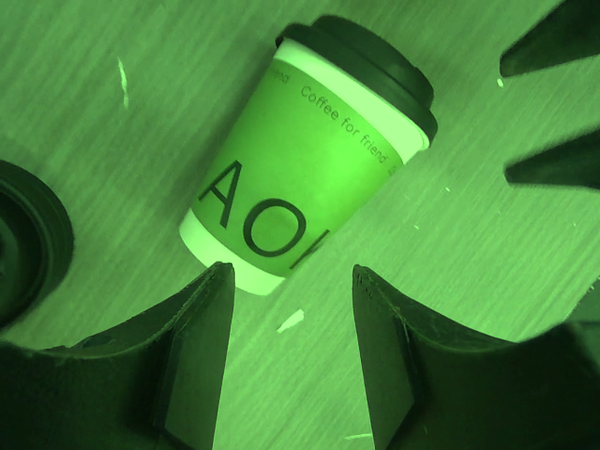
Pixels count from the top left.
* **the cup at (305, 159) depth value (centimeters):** 15
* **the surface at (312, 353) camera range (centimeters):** 26
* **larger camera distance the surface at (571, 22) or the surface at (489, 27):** surface at (489, 27)
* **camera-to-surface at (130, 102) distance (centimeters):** 20
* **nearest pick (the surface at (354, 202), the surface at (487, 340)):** surface at (487, 340)
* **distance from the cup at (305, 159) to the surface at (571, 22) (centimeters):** 12
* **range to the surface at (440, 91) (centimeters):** 24
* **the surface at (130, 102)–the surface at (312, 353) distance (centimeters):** 20
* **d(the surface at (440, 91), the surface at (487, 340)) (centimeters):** 21
